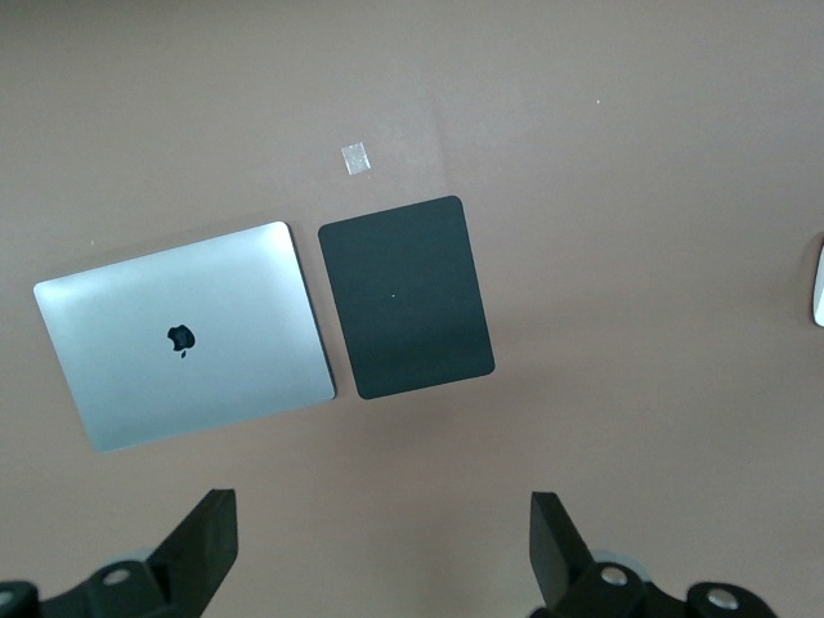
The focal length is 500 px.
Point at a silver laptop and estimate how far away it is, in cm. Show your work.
Location: (189, 337)
Opposite edges: (64, 372), (311, 309)
Apparent size = sqrt((311 - 64)^2 + (372 - 309)^2) = 255 px
Real size ≈ 30.4 cm
Distance from the camera = focal length * real size / apparent size = 500 * 30.4 / 255 = 59.6 cm
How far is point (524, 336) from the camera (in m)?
0.568
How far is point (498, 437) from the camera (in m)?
0.591
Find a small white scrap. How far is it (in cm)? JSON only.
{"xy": [355, 157], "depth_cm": 53.7}
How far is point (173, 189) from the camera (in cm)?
54.7
